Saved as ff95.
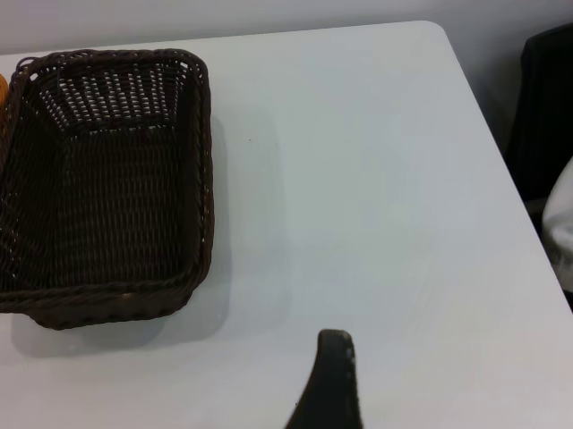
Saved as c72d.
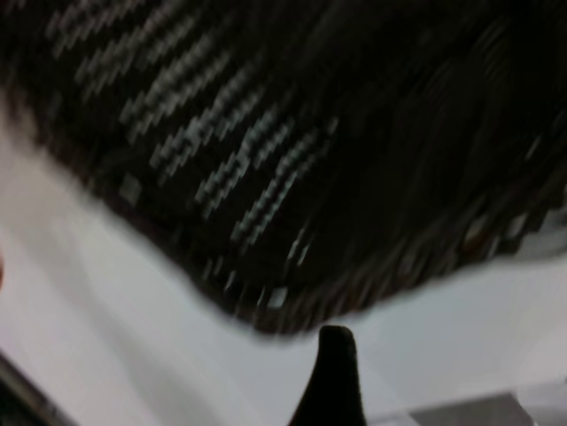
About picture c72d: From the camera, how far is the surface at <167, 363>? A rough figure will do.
54 centimeters
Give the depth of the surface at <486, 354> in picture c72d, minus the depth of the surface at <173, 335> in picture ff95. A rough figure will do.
-20 centimeters
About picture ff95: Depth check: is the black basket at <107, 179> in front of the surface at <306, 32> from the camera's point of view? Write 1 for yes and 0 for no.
1
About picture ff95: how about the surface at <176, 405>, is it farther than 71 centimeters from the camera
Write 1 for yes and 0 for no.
0
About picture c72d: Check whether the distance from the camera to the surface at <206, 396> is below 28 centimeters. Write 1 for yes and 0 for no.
0
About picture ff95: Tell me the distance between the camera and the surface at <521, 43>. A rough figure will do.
87 centimeters
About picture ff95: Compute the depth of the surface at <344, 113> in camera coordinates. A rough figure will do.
65 centimeters
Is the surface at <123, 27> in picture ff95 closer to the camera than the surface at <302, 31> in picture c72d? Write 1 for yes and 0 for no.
0
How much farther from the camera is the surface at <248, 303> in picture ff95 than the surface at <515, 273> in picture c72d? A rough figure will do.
25 centimeters
